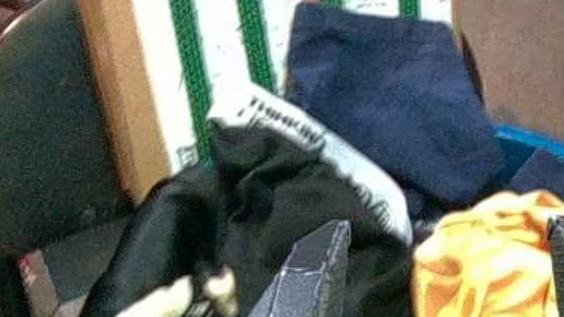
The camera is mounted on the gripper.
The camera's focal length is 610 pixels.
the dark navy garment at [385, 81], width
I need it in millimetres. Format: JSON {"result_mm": 153}
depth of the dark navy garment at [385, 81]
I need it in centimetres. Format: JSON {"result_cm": 37.7}
